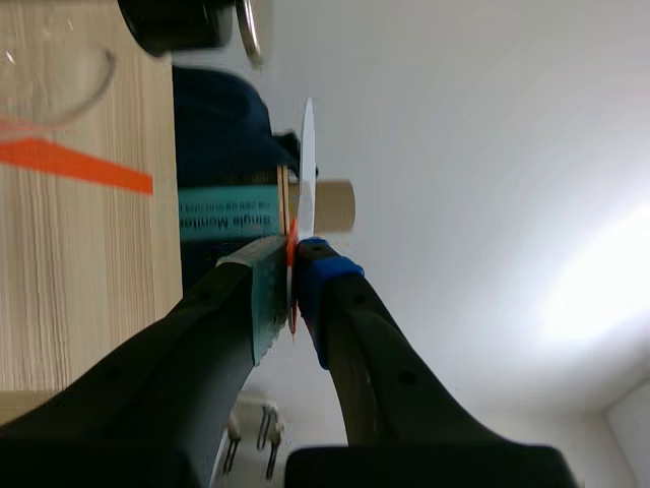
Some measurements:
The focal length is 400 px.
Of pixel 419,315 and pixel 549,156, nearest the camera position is pixel 549,156.
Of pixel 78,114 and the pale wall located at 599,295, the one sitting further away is the pale wall located at 599,295.
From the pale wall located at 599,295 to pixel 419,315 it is 62.9cm.
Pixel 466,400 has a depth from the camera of 204.5cm.
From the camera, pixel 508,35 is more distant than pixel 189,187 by 25.7cm.
